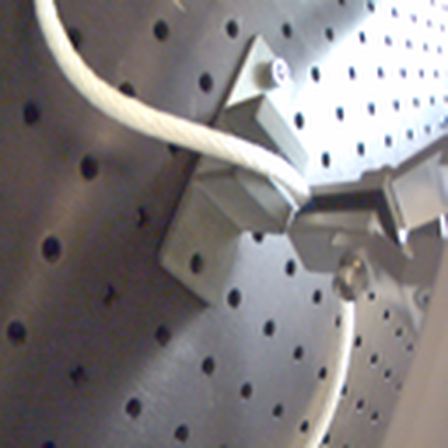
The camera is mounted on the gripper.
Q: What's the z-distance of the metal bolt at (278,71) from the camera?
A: 15.9 centimetres
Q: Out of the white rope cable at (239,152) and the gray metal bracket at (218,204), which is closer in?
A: The white rope cable
